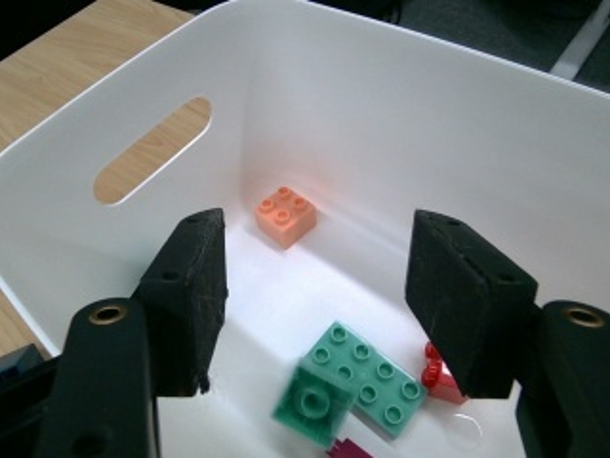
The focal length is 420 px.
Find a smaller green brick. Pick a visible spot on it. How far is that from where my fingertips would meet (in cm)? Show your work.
Where the fingertips would meet: at (315, 260), depth: about 11.2 cm
Smaller green brick: at (315, 403), depth: about 22.3 cm
Forward = object depth - fingertip depth = 22.3 - 11.2 = 11.1 cm
Right of the fingertips: about 0.9 cm
Down from the fingertips: about 8.5 cm
Distance = sqrt(forward^2 + right^2 + down^2) = sqrt(11.1^2 + 0.9^2 + 8.5^2) = 14.0 cm
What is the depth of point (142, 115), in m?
0.207
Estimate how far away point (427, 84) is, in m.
0.189
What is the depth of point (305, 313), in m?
0.268
